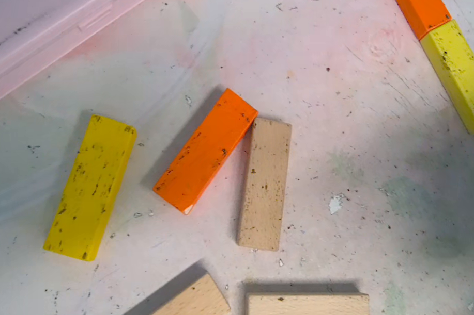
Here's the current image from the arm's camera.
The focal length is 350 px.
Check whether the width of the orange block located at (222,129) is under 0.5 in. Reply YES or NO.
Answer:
NO
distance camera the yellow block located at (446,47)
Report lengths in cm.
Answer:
29.0
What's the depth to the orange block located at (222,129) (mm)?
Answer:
249
